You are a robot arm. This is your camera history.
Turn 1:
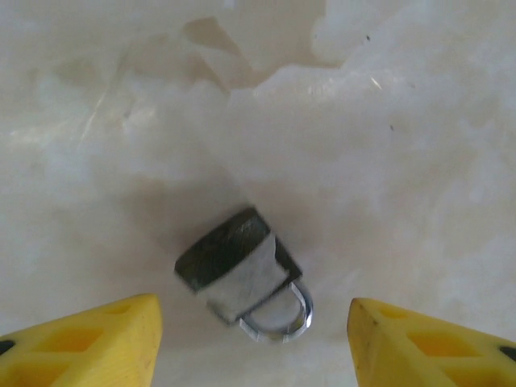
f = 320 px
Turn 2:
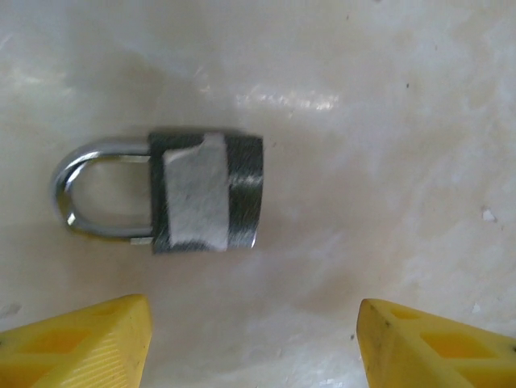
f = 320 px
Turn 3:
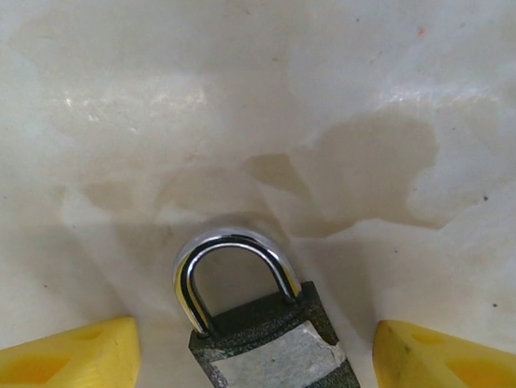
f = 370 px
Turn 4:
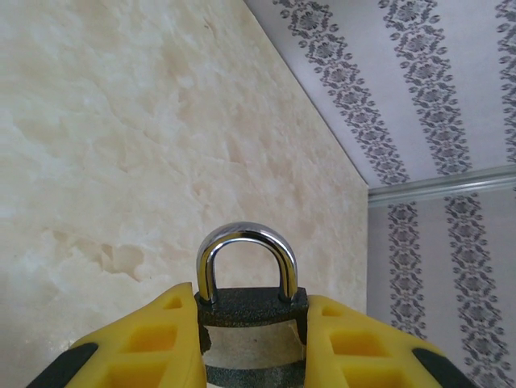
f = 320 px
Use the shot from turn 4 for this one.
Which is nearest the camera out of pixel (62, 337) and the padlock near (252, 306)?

padlock near (252, 306)

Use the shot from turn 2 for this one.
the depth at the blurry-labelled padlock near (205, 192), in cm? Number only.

8

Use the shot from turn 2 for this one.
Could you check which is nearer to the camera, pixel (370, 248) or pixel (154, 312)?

pixel (154, 312)

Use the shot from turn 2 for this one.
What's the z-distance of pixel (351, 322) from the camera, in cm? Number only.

13

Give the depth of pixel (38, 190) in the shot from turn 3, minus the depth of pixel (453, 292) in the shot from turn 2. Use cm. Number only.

-7

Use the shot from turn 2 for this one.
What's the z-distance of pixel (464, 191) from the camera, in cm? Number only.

13

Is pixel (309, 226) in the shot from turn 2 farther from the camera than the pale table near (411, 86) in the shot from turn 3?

yes

